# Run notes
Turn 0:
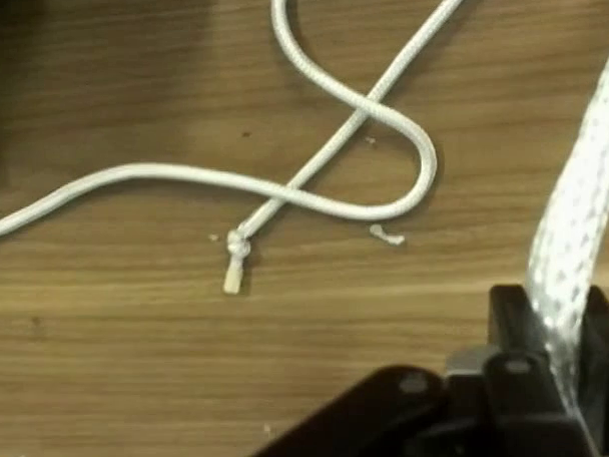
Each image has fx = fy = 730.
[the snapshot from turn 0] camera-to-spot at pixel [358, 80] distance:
33.2 cm.
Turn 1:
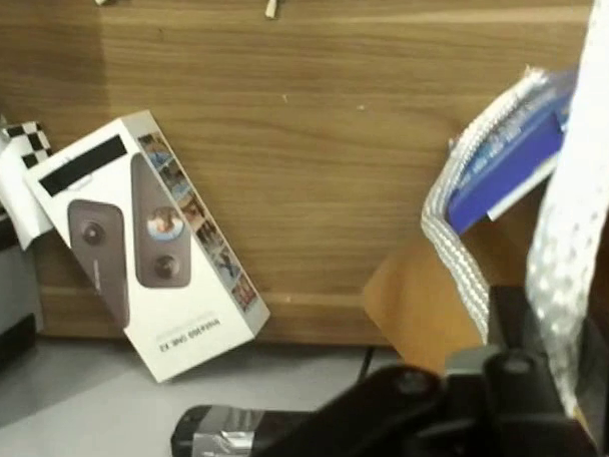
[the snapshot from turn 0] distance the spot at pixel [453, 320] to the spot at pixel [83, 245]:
18.2 cm.
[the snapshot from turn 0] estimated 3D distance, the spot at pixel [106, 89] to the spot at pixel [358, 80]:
11.9 cm.
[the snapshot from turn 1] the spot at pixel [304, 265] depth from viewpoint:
73.3 cm.
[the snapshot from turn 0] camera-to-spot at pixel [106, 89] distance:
36.1 cm.
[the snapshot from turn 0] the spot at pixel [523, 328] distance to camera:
14.1 cm.
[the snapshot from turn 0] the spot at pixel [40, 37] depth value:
36.5 cm.
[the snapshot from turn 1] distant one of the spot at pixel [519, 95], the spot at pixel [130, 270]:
The spot at pixel [130, 270].
